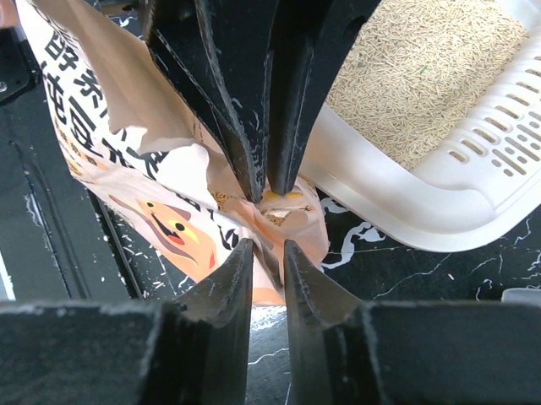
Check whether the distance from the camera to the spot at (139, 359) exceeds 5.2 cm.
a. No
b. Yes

a.

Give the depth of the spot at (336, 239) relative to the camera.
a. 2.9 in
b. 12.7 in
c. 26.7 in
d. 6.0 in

b.

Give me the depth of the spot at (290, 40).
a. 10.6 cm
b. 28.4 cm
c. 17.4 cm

a.

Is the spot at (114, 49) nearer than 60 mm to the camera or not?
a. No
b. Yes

a.

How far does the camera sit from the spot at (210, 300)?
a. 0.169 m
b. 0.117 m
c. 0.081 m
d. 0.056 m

c.

